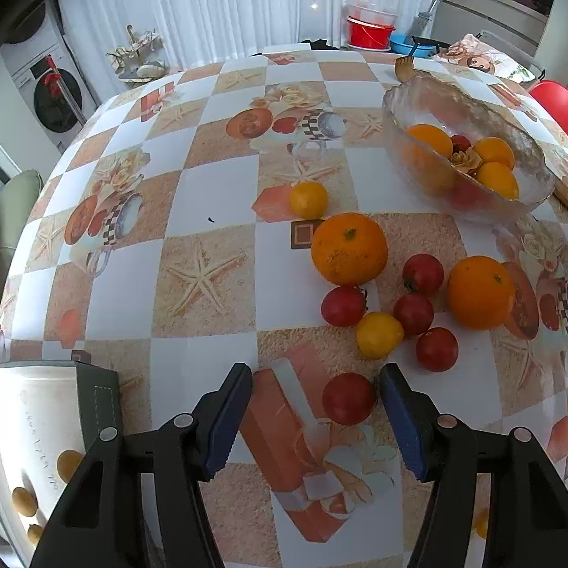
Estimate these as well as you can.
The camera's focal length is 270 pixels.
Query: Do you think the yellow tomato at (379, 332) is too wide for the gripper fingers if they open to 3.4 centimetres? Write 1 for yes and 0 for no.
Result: 0
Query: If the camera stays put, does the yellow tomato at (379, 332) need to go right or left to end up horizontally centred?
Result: left
